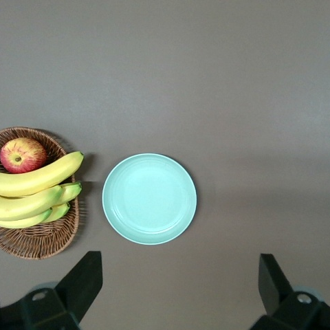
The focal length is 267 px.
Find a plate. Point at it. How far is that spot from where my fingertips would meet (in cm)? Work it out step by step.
Where the fingertips would meet: pixel (181, 268), depth ≈ 16.4 cm
Plate: pixel (150, 199), depth ≈ 58.0 cm
Forward = object depth - fingertip depth = 58.0 - 16.4 = 41.6 cm
Right of the fingertips ≈ -9.4 cm
Down from the fingertips ≈ 0.5 cm
Distance = sqrt(forward^2 + right^2 + down^2) = sqrt(41.6^2 + (-9.4)^2 + 0.5^2) = 42.7 cm
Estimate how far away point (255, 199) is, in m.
0.592
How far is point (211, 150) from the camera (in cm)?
57.4
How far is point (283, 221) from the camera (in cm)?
60.1
